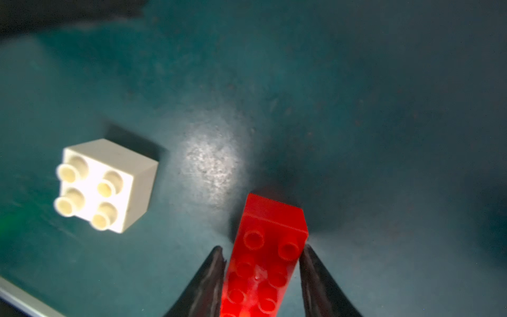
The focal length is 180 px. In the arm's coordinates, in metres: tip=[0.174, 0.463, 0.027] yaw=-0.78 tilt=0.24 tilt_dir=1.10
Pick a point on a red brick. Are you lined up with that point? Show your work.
Red brick: pixel (271, 219)
Where the gripper would land: (257, 257)
Error right in the picture ≈ 0.007 m
Error up in the picture ≈ 0.028 m
Picture right, in the arm's axes = (cos(yaw), sin(yaw)) = (cos(-0.78), sin(-0.78)) = (0.711, -0.703)
Picture up, in the arm's axes = (-sin(yaw), cos(yaw)) = (0.703, 0.711)
Move = error right × picture right + error up × picture up = 0.007 × (0.711, -0.703) + 0.028 × (0.703, 0.711) = (0.025, 0.015) m
New position = tip + move = (0.174, 0.463) + (0.025, 0.015) = (0.199, 0.478) m
Length of the move = √(0.025² + 0.015²) = 0.029 m
Lined up (within 0.02 m)? 0.029 ≥ 0.02, so no
